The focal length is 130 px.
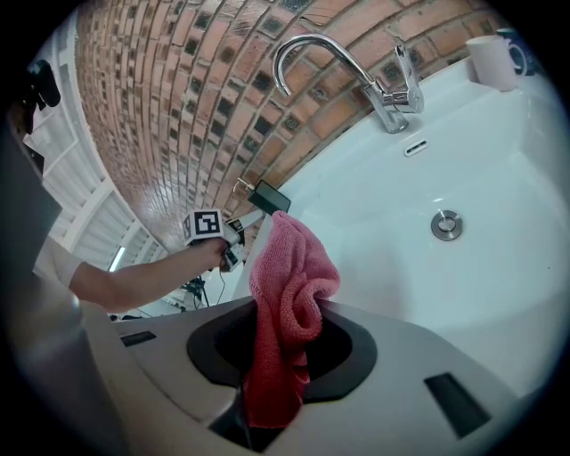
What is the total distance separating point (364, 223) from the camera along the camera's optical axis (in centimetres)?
21.2

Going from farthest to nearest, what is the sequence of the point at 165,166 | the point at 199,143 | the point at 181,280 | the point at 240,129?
the point at 165,166, the point at 199,143, the point at 240,129, the point at 181,280

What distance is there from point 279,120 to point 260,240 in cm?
38.7

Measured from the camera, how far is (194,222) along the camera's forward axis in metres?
0.250

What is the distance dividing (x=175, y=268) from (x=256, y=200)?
11.57 inches

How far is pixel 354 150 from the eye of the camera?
11.16 inches

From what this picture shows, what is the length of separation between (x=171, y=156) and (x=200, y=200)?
0.306 meters

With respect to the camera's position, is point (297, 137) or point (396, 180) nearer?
point (396, 180)

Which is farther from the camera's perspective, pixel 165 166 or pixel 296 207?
pixel 165 166

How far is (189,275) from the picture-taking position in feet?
0.827

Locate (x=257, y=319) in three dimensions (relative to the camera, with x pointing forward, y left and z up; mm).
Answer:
(84, 18, -64)

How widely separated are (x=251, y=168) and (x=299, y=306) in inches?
19.23

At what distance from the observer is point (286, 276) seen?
0.315 ft

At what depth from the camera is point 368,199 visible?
0.706 ft

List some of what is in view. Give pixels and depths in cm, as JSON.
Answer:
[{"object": "pink fluffy cloth", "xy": [289, 286], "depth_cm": 9.3}]

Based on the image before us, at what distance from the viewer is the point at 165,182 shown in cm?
67.5

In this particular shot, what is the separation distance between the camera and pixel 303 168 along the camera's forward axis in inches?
16.04

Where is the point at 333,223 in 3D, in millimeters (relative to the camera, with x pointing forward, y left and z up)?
(270, -104, 9)
